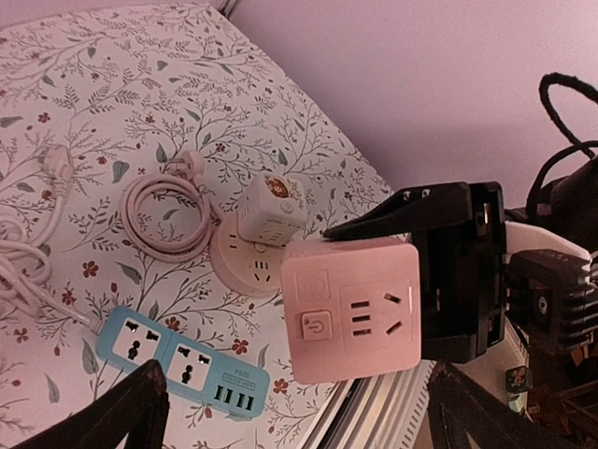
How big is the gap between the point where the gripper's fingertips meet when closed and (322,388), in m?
0.285

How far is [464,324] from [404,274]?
0.248 ft

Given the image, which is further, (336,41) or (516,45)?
(336,41)

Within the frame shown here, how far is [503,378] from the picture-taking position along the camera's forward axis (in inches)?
23.00

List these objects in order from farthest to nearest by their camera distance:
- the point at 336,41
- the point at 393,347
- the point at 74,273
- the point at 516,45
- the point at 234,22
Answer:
the point at 234,22 > the point at 336,41 > the point at 516,45 > the point at 74,273 > the point at 393,347

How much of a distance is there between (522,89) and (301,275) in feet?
2.049

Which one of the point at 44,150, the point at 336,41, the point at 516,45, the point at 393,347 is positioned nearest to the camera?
the point at 393,347

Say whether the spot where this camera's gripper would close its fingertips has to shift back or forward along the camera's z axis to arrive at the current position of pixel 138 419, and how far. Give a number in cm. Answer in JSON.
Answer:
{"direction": "back", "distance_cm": 1.8}

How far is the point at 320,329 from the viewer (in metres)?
0.127

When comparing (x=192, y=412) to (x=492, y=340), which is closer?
(x=492, y=340)

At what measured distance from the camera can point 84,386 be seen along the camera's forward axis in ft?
0.666

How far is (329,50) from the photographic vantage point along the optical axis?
0.639 m

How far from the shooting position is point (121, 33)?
42.1 cm

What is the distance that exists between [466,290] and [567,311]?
82 mm

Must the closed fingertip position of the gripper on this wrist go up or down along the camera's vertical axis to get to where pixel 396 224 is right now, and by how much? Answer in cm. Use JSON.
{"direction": "up", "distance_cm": 5.0}

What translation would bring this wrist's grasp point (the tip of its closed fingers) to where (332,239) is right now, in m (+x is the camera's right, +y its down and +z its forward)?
(0.018, -0.042, 0.070)

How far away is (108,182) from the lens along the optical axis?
1.004 feet

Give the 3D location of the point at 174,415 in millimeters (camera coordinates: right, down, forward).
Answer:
(-110, 176, 236)

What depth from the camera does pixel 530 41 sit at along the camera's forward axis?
0.422m

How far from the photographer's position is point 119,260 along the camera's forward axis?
27.8 cm

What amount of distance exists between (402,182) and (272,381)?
0.547m

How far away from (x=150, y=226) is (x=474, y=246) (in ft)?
0.979

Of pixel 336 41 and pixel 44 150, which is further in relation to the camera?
pixel 336 41

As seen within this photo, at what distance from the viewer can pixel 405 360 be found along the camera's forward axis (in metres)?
0.129

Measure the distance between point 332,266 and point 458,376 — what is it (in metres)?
0.066

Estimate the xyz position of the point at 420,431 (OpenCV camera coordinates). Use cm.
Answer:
(18.5, 31.5, 37.7)

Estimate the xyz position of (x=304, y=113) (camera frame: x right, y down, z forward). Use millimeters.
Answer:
(15, -207, 600)
